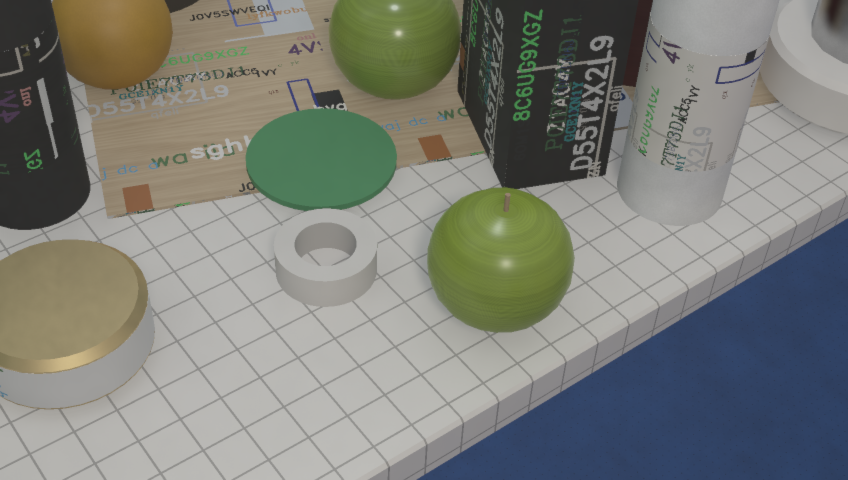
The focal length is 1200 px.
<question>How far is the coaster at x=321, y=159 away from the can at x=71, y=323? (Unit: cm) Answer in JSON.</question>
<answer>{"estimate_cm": 18.8}</answer>
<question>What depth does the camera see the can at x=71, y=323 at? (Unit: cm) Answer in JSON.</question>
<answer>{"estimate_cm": 55.2}</answer>
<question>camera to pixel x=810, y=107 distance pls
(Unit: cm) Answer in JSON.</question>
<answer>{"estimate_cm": 72.0}</answer>
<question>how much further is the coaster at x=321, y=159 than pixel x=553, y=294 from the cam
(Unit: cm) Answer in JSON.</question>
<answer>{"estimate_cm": 11.3}</answer>
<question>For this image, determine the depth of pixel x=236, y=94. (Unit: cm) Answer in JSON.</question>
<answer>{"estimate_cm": 73.1}</answer>
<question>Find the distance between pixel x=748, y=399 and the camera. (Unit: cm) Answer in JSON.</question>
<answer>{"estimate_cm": 141.1}</answer>
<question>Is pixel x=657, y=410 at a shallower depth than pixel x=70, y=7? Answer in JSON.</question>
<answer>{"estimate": false}</answer>
